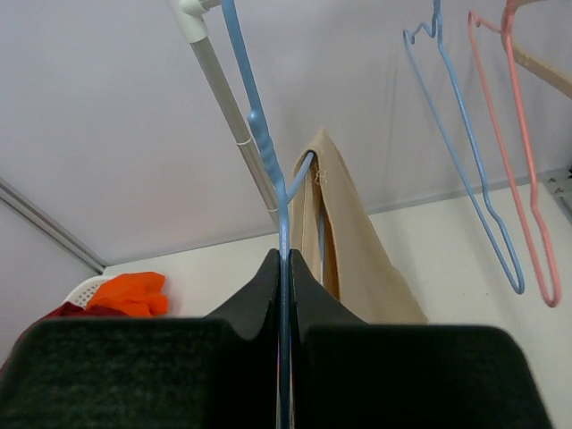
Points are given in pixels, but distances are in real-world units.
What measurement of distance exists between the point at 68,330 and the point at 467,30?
0.65 metres

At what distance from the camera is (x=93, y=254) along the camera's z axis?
0.95 meters

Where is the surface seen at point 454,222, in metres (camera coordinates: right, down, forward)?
(0.333, 0.012, 0.705)

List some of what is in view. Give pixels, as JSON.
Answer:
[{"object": "shirt", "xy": [353, 242]}]

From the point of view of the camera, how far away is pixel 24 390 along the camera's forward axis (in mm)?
31

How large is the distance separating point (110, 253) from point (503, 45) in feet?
3.23

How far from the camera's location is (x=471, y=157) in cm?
69.7

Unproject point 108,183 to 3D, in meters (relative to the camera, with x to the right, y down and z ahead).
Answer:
(-0.397, -0.073, 0.760)

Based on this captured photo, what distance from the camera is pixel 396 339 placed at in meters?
0.03

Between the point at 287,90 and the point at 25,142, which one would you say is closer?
the point at 287,90

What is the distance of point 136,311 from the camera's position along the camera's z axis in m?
0.68

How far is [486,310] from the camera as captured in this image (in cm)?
57.7

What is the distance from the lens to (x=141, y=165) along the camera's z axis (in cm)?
72.3

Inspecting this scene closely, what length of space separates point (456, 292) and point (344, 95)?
15.69 inches

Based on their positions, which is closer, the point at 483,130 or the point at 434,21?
the point at 434,21

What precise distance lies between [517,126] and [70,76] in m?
0.81

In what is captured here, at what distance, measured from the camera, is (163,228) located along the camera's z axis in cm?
86.4

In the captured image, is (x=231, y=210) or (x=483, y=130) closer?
(x=483, y=130)
